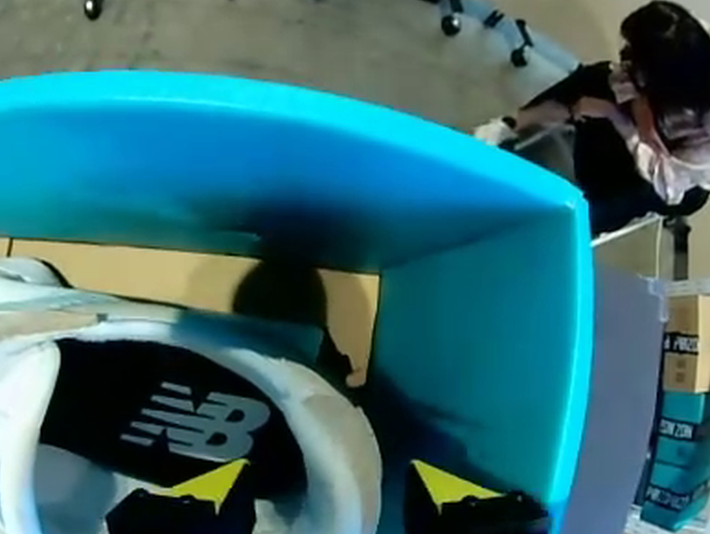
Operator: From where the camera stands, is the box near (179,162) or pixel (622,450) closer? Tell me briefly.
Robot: The box near (179,162), it seems.
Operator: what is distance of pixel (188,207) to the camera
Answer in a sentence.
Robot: It's about 115 mm away.
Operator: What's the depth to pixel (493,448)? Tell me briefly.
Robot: Looks like 94 mm.
